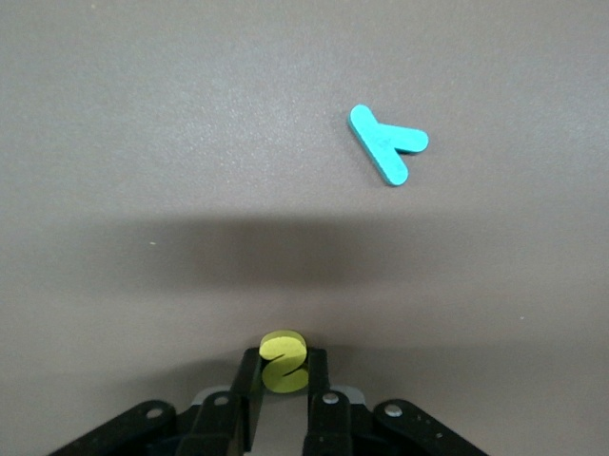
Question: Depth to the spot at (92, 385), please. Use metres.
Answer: I'd say 0.15 m.

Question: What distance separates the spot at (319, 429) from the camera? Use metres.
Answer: I'd say 0.10 m.

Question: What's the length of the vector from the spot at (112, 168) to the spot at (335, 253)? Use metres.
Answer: My estimate is 0.09 m.

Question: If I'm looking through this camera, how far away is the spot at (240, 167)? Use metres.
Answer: About 0.15 m from the camera.

